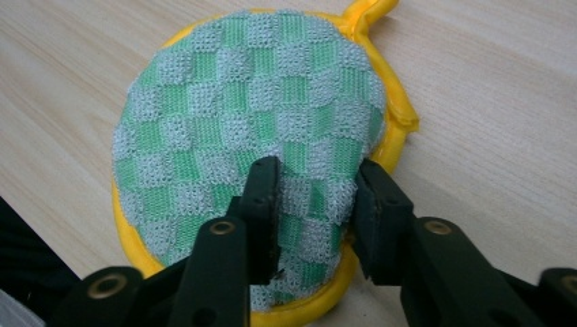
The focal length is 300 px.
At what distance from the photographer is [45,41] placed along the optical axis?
174mm

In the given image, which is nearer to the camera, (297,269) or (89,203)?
(297,269)

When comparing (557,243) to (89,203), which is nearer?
(557,243)

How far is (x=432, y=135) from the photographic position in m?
0.119

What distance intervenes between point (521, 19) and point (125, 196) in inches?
6.43

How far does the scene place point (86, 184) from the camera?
0.152m

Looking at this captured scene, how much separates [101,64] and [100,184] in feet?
0.219

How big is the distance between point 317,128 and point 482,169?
0.073 metres

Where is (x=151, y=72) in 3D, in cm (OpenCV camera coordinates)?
(-4.4, -2.9, 9.5)

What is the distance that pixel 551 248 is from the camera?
4.09 inches

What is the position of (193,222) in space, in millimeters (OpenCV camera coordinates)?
(-29, 18, 91)

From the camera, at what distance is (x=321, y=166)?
0.082 m

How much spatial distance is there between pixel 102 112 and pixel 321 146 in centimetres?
13.3

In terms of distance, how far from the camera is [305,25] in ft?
0.296

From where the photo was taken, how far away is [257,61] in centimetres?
9.0

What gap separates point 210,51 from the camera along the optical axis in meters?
0.092

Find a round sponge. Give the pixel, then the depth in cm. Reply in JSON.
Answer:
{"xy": [252, 121], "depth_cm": 8.8}

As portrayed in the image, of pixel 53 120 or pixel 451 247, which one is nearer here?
pixel 451 247
